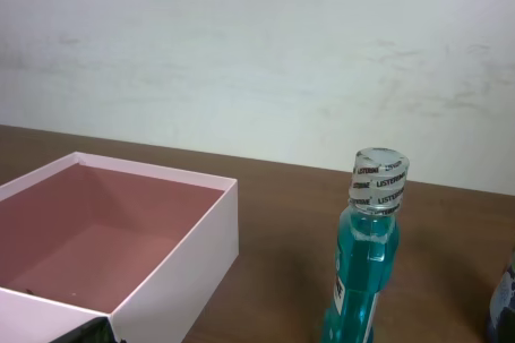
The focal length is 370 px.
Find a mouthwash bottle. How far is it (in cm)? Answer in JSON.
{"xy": [368, 236], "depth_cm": 21.2}
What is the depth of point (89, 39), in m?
0.61
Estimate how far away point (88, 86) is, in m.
0.66
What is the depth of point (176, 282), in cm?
27.4
